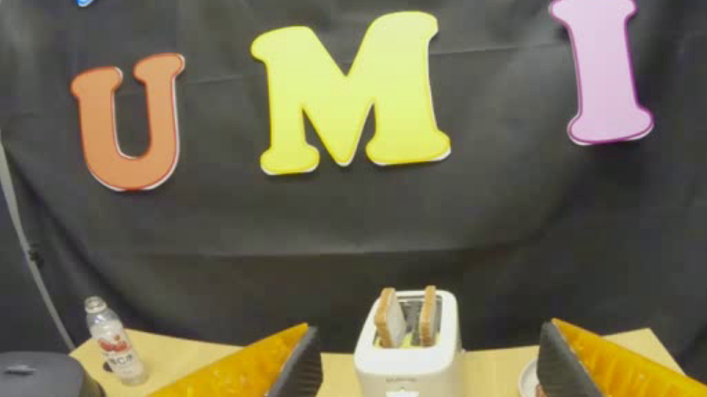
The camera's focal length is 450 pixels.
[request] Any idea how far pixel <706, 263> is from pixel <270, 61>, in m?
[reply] 1.019
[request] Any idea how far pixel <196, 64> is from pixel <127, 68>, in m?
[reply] 0.179
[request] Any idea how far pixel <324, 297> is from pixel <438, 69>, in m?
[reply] 0.547
